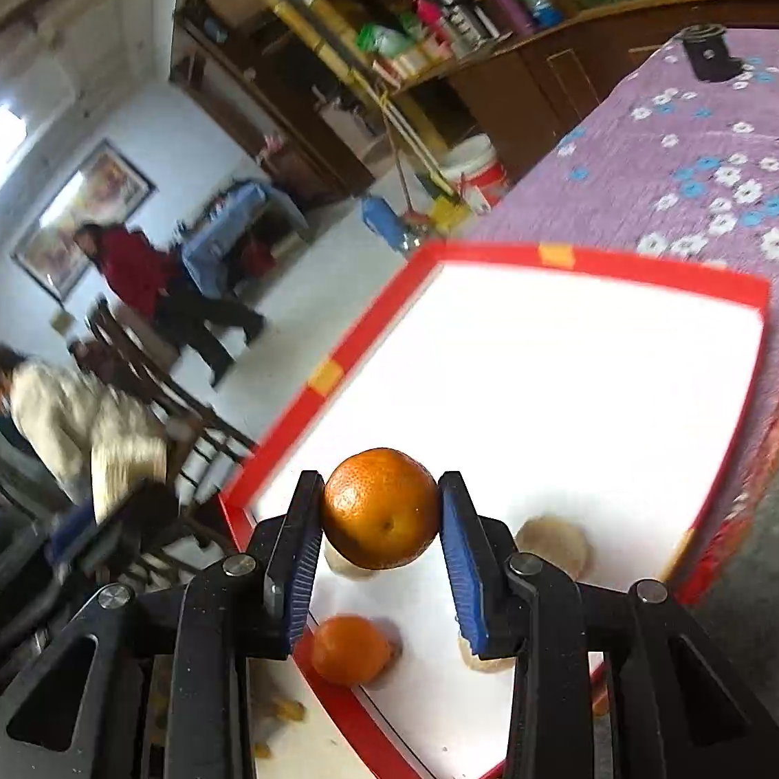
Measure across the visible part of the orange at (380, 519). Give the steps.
Real span ≈ 3.4 cm
Endpoints: (380, 447), (380, 570)
Apparent span = 570 - 447 = 123 px
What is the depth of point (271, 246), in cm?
378.2
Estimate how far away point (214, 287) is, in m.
3.322
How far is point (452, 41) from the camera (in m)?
1.324
